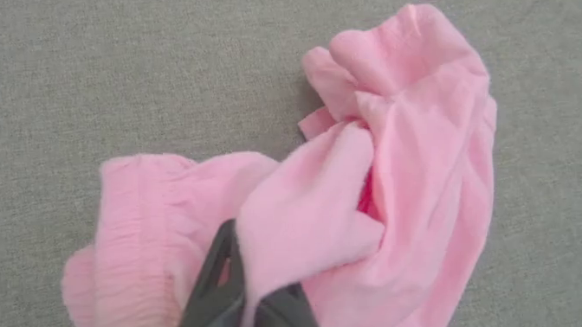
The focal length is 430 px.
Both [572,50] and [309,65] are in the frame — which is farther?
[572,50]

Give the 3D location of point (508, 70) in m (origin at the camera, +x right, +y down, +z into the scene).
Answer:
(0.150, -0.064, 0.321)

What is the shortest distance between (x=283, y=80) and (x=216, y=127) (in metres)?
0.06

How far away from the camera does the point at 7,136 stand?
0.22 m

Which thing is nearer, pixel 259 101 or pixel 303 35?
pixel 259 101

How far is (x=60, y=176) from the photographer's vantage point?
0.22 m

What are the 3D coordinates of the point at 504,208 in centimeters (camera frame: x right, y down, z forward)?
(12.8, 2.7, 27.2)

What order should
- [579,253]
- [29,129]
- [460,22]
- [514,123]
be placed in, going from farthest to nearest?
[460,22]
[514,123]
[579,253]
[29,129]

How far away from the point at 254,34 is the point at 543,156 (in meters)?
0.20

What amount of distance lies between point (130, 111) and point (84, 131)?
0.03 metres

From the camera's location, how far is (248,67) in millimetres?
274

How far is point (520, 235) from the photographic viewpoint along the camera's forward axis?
0.878 ft

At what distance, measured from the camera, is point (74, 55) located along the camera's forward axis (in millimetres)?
251

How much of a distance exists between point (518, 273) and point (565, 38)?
197mm

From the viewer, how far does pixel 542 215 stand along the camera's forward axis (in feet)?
0.91

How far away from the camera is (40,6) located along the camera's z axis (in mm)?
265

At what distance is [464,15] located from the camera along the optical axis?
33.9 centimetres

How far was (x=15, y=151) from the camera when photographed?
216 mm

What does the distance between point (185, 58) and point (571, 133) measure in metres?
0.26

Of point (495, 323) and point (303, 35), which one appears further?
point (303, 35)

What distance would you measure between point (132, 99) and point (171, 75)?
0.096 ft

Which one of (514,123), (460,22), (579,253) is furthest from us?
(460,22)

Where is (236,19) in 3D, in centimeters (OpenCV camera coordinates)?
(-3.7, -9.7, 29.1)
